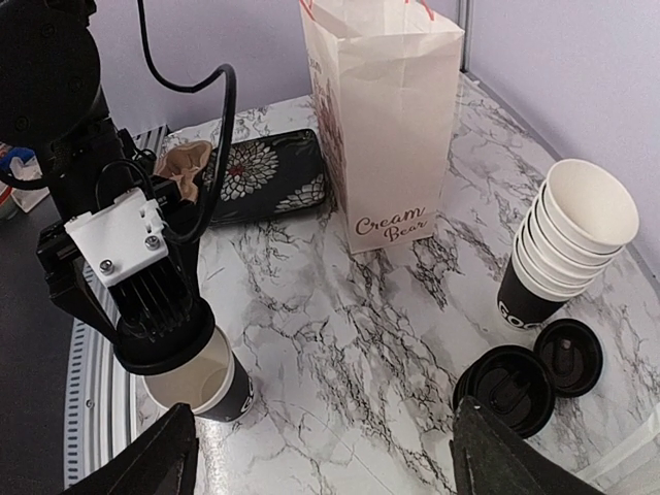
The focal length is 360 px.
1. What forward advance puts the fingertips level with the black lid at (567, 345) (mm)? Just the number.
184
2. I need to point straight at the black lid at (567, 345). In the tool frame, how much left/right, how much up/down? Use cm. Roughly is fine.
28 to the right, 16 down
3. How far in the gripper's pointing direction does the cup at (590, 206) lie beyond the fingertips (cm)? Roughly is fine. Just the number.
17
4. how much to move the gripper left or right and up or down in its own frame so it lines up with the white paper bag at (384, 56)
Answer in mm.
50 to the right, 112 up
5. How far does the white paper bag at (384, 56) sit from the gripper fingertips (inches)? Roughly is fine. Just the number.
10
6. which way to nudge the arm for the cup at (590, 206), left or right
right
